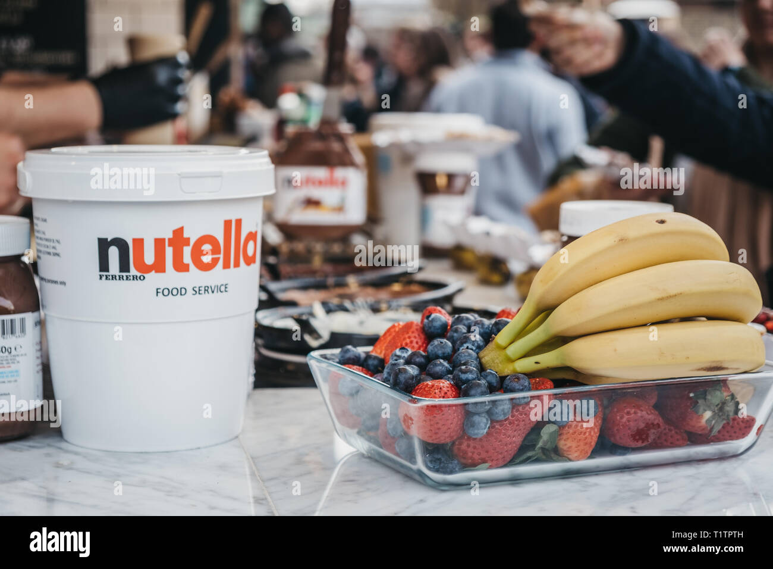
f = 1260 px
(1) Order the bucket lid seen at column 146, row 172 and the black glove by distance to the camera: which is closest?
Solution: The bucket lid sits closer.
(2) How wide is the nutella jar seen at column 320, row 183 where the fingers would close on it?
Solution: Somewhere near 0.100 metres.
(3) check: width of the white plastic nutella bucket < 0.2 metres? Reply YES or NO.
Solution: YES
(4) What's the minimum gripper opening that fits around the bunch of banana?
Solution: 0.099 metres
